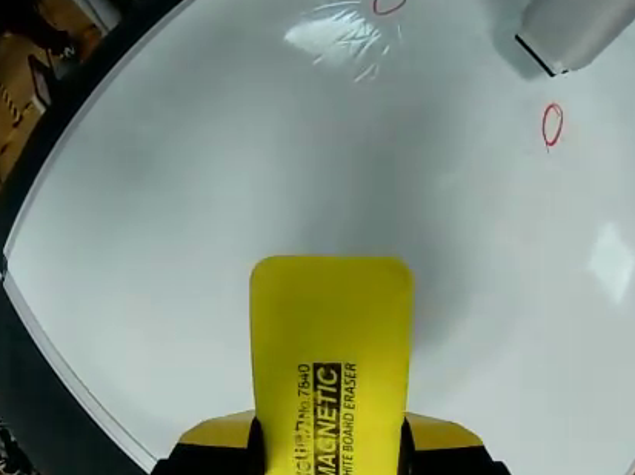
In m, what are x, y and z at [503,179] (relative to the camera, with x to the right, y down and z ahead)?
(0.113, -0.039, 0.173)

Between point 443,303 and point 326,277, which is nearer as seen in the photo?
point 326,277

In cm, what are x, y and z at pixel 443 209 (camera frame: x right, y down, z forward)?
(7.0, -1.7, 17.3)

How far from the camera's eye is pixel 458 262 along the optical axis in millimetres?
167

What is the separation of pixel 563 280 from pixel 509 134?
0.100 m

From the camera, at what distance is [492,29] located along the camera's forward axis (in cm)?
19.4

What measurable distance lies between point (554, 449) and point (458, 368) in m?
0.108

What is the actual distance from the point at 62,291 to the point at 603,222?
15.58 inches

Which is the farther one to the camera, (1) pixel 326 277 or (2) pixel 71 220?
(2) pixel 71 220

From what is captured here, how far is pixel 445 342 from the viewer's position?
160mm

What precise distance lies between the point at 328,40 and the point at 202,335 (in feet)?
0.685

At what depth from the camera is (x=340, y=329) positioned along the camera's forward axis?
3.37 inches

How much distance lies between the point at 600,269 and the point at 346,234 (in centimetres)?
17.8

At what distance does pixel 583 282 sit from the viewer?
158 millimetres

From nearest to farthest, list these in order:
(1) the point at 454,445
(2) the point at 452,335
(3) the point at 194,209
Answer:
(1) the point at 454,445
(2) the point at 452,335
(3) the point at 194,209

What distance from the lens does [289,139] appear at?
0.186m

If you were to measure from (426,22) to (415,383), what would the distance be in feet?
0.821

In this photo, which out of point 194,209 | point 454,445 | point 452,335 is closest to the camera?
point 454,445

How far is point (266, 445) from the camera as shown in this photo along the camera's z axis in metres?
0.082

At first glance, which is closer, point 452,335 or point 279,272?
point 279,272

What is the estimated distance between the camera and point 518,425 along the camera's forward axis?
146 mm

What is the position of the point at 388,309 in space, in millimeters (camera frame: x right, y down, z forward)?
(19, 20, 86)

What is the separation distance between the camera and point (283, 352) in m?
0.086
